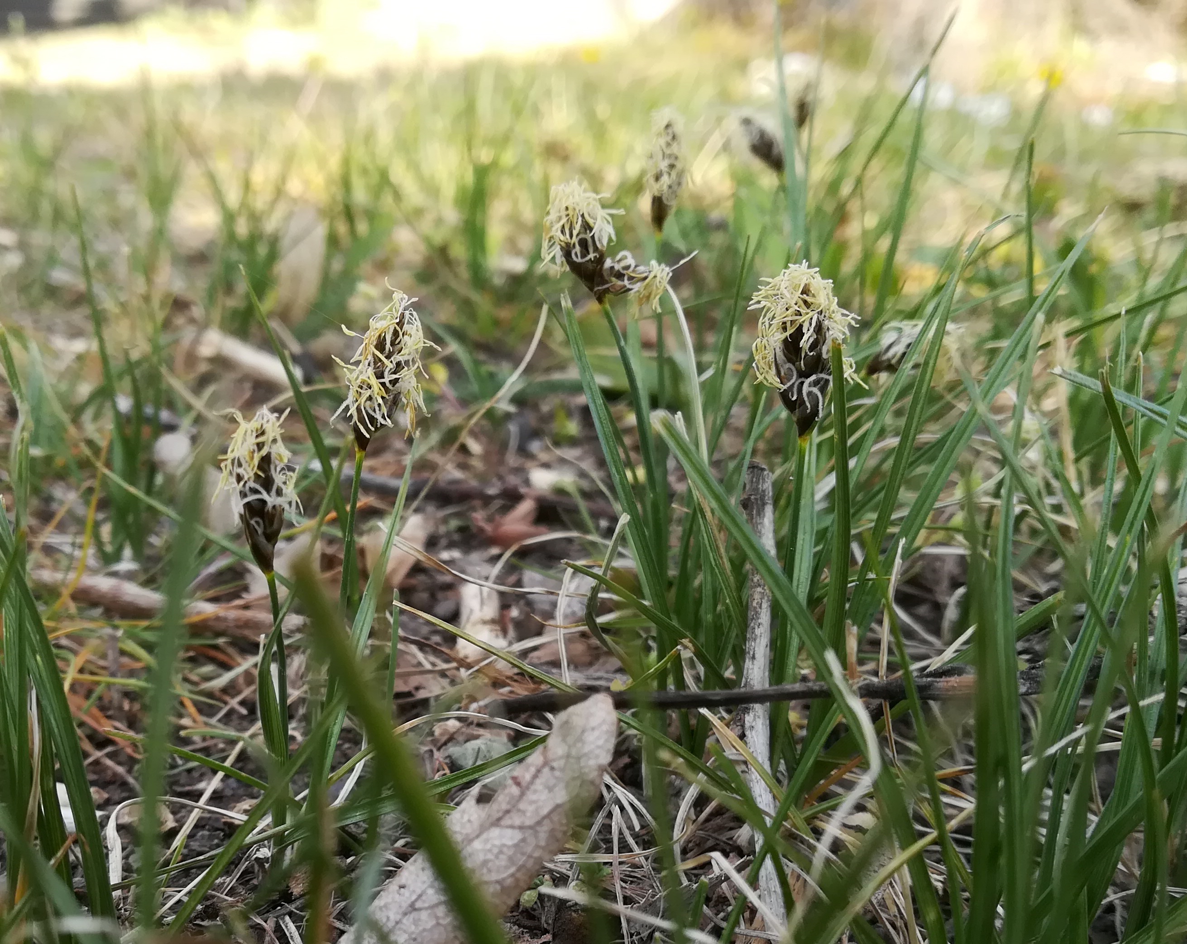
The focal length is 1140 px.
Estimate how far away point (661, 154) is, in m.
0.175
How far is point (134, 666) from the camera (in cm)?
19.1
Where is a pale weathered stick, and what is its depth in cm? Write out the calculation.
Position in the image: (760, 668)
Endpoints: (756, 462), (767, 929)
Size in pixels = √((767 - 756)² + (929 - 462)²) = 467 px
Physical size ≈ 6.0 cm
Distance from the camera = focal length × physical size / size in pixels = 1140 × 6.0 / 467 = 14.6 cm
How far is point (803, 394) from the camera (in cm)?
14.1
